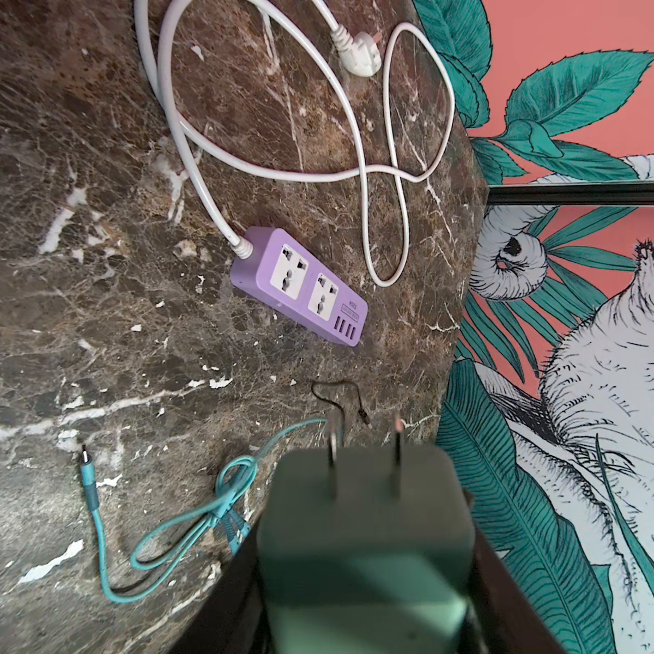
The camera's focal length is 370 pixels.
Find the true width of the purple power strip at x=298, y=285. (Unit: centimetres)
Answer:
Roughly 5.3 centimetres
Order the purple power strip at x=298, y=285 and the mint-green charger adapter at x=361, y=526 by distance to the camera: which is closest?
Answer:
The mint-green charger adapter
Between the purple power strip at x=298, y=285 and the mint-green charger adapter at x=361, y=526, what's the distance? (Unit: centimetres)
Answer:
Roughly 25.7 centimetres
